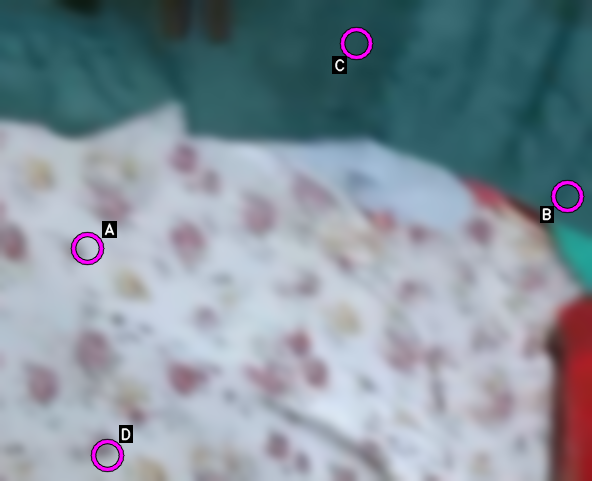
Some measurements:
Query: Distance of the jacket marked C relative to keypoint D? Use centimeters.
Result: 34.3 centimeters
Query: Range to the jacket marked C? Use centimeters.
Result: 31.9 centimeters
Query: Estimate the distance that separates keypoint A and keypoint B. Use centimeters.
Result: 35.6 centimeters
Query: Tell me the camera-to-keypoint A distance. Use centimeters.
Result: 40.8 centimeters
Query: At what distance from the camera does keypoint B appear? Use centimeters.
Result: 36.6 centimeters
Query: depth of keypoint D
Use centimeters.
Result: 39.3 centimeters
